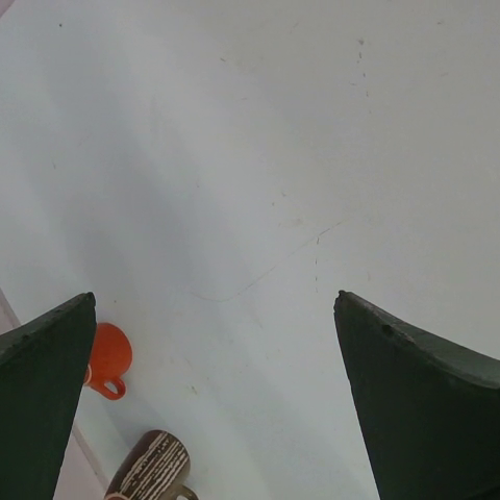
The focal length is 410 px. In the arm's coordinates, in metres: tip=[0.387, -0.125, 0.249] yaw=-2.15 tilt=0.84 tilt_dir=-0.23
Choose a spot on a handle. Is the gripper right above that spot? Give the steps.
Handle: pixel (118, 382)
Where the gripper would land: (311, 246)
Error right in the picture ≈ -0.207 m
Error up in the picture ≈ -0.157 m
Picture right, in the arm's axes = (cos(yaw), sin(yaw)) = (cos(-2.15), sin(-2.15)) = (-0.547, -0.837)
Picture up, in the arm's axes = (-sin(yaw), cos(yaw)) = (0.837, -0.547)
Move = error right × picture right + error up × picture up = -0.207 × (-0.547, -0.837) + (-0.157) × (0.837, -0.547) = (-0.018, 0.259) m
Target = tip + move = (0.387, -0.125) + (-0.018, 0.259) = (0.369, 0.134) m
Length of the move = √((-0.018)² + 0.259²) = 0.260 m
Lined up (within 0.02 m)? 0.260 ≥ 0.02, so no
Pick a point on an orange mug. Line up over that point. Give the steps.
Orange mug: pixel (110, 356)
Where the gripper would land: (311, 246)
Error right in the picture ≈ -0.201 m
Error up in the picture ≈ -0.120 m
Picture right, in the arm's axes = (cos(yaw), sin(yaw)) = (cos(-2.15), sin(-2.15)) = (-0.547, -0.837)
Picture up, in the arm's axes = (-sin(yaw), cos(yaw)) = (0.837, -0.547)
Move = error right × picture right + error up × picture up = -0.201 × (-0.547, -0.837) + (-0.120) × (0.837, -0.547) = (0.010, 0.234) m
Target = tip + move = (0.387, -0.125) + (0.010, 0.234) = (0.397, 0.109) m
Length of the move = √(0.010² + 0.234²) = 0.234 m
Lined up before moving (within 0.02 m)? 0.234 ≥ 0.02, so no
